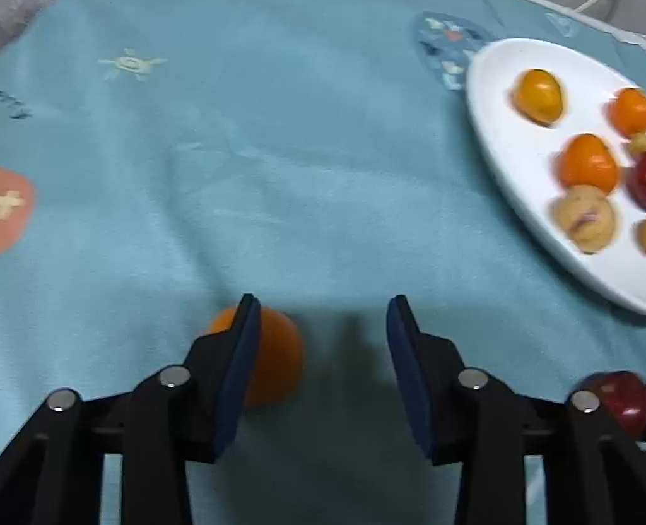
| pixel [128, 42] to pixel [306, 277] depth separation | 2.6 inches. |
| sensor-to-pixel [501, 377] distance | 6.3 inches. |
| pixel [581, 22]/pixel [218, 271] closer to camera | Pixel [218, 271]. |
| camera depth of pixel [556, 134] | 9.4 inches. |
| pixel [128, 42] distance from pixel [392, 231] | 9.8 inches. |
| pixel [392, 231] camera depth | 7.4 inches. |
